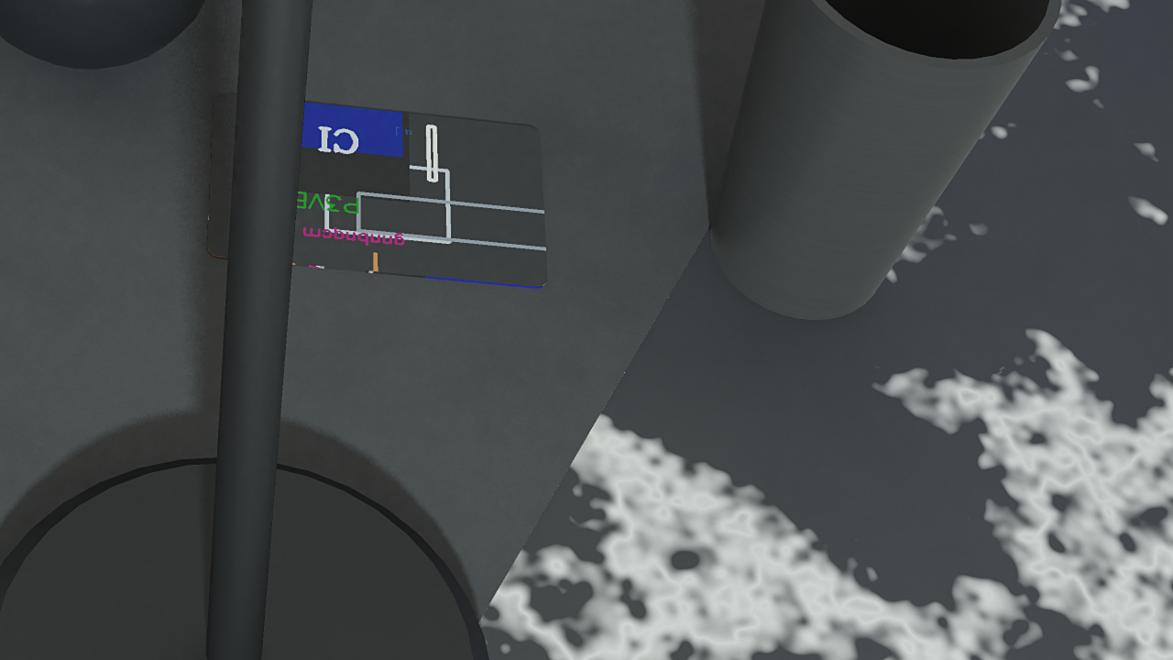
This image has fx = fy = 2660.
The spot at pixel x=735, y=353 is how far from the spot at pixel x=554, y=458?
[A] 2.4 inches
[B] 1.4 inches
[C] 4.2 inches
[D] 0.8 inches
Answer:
A
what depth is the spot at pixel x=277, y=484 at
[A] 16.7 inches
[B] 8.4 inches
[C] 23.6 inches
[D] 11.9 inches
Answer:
C
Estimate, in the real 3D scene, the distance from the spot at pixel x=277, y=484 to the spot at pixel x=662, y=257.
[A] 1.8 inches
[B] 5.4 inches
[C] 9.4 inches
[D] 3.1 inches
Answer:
B
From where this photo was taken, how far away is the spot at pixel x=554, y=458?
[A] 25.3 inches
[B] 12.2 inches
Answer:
A
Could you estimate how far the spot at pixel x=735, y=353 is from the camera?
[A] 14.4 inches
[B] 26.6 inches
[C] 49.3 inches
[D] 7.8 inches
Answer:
B
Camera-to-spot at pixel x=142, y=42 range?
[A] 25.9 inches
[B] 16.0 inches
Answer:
A
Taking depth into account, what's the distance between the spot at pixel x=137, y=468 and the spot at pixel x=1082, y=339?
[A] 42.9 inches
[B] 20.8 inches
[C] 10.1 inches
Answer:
C
